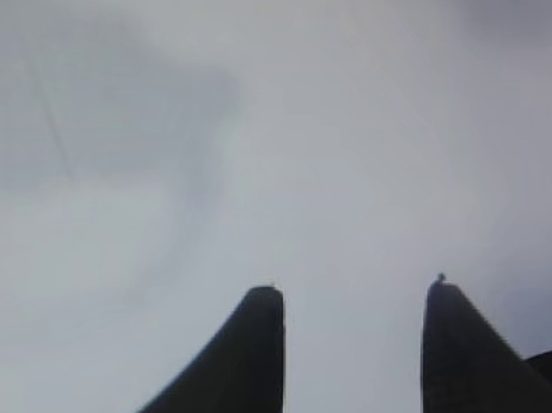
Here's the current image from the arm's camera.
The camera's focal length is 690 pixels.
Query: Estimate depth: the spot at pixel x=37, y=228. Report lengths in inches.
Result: 11.0 inches
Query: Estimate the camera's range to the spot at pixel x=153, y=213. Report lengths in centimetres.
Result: 28.1 centimetres
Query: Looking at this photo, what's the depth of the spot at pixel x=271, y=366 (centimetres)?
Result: 10.4 centimetres
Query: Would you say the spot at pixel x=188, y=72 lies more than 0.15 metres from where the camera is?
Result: yes
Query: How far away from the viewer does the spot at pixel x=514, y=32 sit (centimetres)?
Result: 27.2 centimetres
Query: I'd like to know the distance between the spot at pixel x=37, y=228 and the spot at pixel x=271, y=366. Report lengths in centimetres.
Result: 19.9 centimetres
